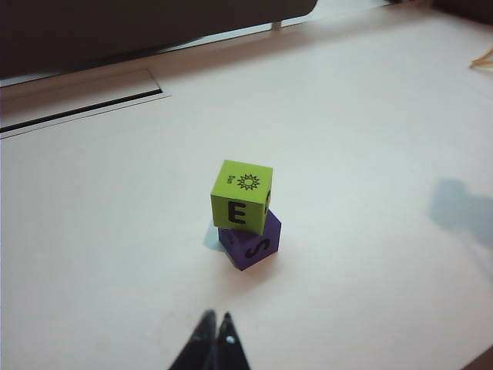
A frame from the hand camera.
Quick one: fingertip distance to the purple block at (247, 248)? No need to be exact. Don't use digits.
Twenty-six centimetres.
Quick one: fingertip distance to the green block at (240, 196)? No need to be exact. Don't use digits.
Twenty-three centimetres.
